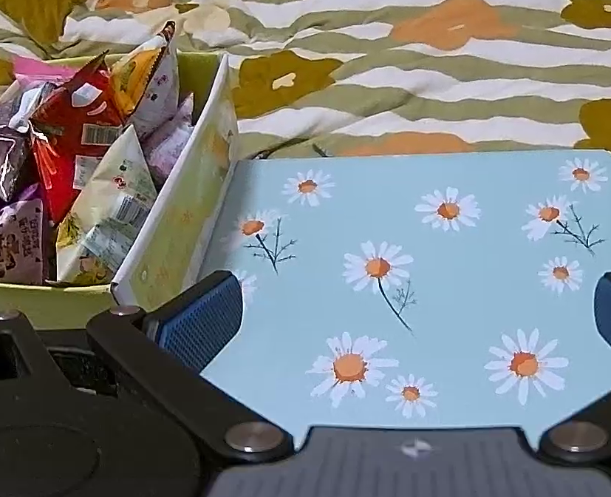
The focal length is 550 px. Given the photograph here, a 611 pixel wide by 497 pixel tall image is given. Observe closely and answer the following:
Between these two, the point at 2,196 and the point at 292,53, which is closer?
the point at 2,196

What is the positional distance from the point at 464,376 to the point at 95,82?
36.4 cm

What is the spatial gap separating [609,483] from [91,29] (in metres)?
1.410

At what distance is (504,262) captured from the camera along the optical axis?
1.512ft

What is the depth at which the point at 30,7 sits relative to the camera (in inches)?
47.05

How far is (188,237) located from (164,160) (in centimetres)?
7.5

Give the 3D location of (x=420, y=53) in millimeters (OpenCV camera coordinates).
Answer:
(224, -388, 1036)

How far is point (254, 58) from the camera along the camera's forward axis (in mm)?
1131

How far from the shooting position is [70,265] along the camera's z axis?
1.115 feet

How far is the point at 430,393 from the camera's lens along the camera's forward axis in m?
0.395

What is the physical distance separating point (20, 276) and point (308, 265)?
0.252 meters

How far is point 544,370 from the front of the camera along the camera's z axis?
1.270 ft

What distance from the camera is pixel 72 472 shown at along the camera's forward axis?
0.055 meters

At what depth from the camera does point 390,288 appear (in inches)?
18.29

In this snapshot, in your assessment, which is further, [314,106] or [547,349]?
[314,106]

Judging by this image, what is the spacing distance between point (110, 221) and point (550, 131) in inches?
29.49

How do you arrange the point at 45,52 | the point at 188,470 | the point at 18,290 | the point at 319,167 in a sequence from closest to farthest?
the point at 188,470, the point at 18,290, the point at 319,167, the point at 45,52

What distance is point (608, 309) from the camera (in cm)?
11.5

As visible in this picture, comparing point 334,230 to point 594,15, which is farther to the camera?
point 594,15

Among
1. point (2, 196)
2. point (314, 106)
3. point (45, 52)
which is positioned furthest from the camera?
point (45, 52)

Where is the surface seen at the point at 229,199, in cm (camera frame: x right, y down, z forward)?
(-7.9, -4.9, 56.8)

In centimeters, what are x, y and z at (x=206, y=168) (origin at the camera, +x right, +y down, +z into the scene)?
(-8.9, -6.8, 48.1)

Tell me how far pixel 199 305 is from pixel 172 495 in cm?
6.7
